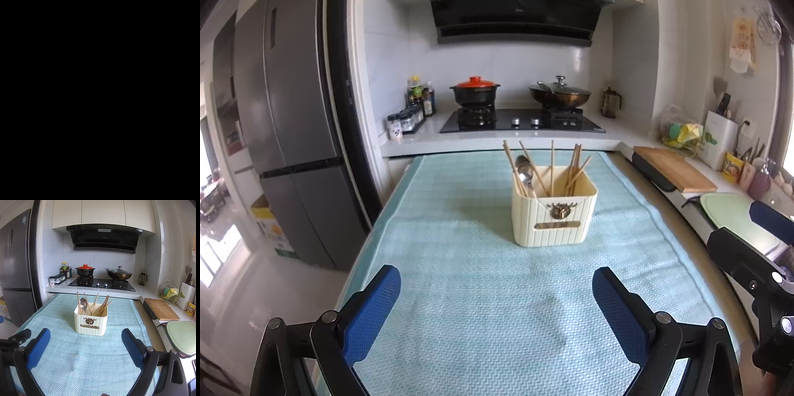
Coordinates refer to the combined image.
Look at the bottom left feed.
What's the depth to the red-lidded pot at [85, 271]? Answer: around 1.109m
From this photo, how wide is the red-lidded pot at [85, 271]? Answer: around 0.209m
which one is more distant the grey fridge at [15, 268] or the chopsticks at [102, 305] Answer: the grey fridge
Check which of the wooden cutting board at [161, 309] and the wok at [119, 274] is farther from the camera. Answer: the wok
